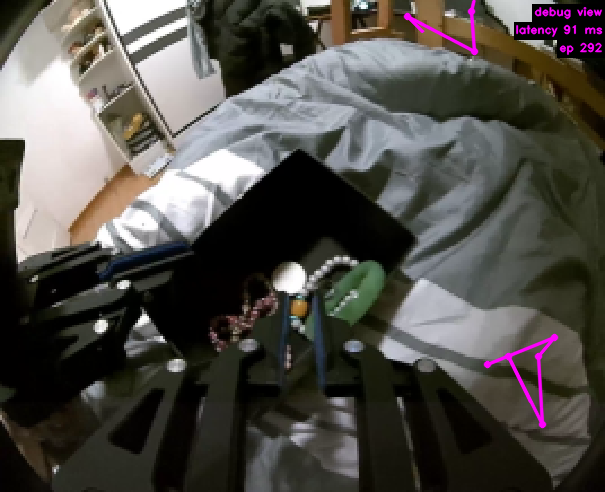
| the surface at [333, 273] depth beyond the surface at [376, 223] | 1.5 inches |
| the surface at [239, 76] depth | 39.7 inches |
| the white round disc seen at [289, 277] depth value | 8.1 inches |
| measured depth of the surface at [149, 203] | 7.1 inches |
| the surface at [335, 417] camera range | 5.7 inches |
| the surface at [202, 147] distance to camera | 9.8 inches |
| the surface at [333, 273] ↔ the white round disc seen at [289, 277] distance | 1.6 inches |
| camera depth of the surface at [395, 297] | 6.8 inches |
